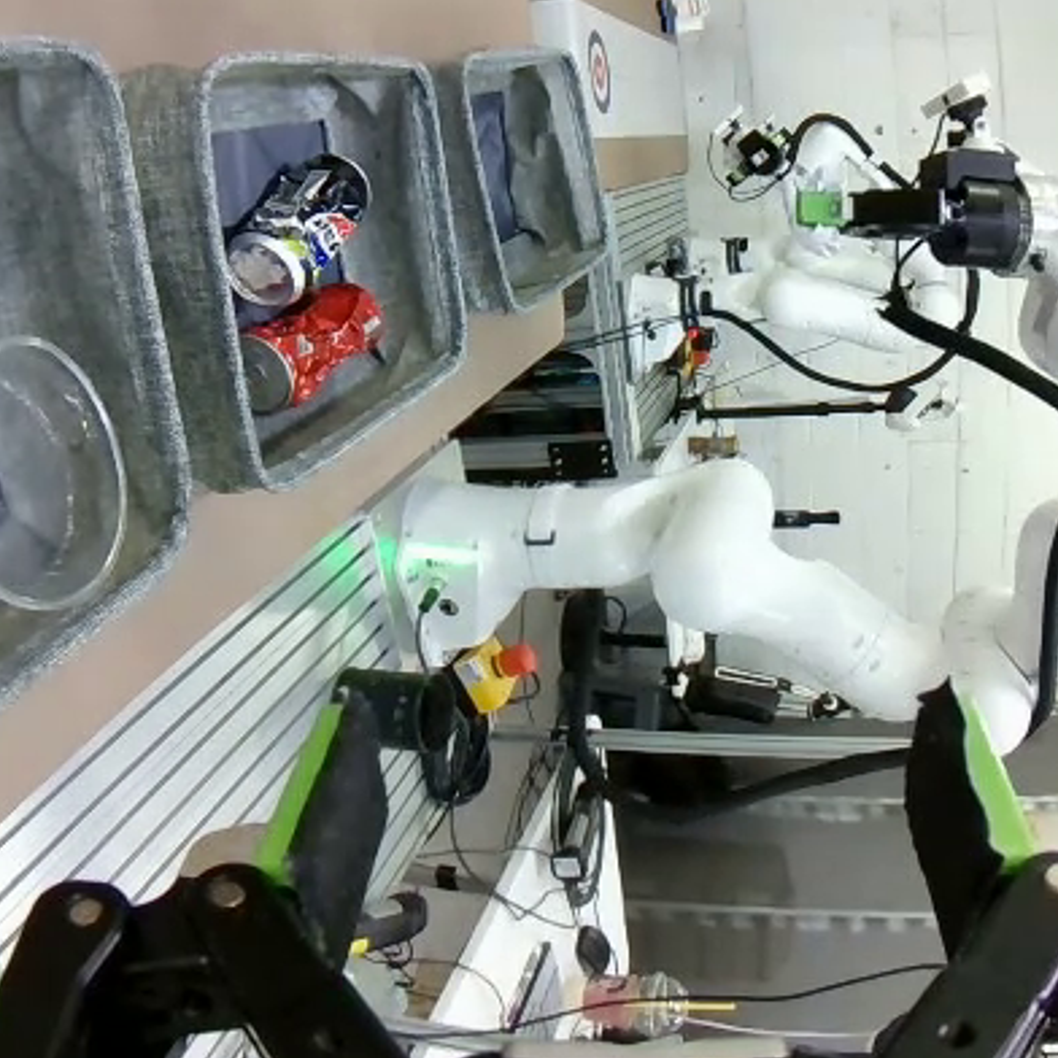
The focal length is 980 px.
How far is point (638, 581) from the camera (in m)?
1.010
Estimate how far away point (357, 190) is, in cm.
60.0
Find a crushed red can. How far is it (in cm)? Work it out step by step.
Location: (300, 344)
Edge pixels: (290, 314), (328, 380)
Size in the image = sqrt((328 - 290)^2 + (380 - 314)^2) = 76 px
Actual size ≈ 4.6 cm
Distance = focal length * actual size / size in the image = 980 * 4.6 / 76 = 59.3 cm
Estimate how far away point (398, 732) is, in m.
0.924
